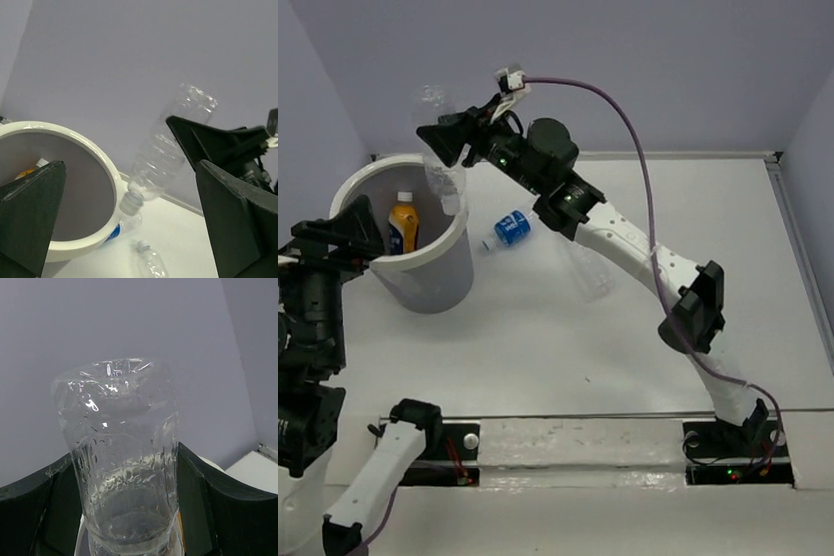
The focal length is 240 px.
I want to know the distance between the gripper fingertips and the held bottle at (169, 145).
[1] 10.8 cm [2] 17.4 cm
2
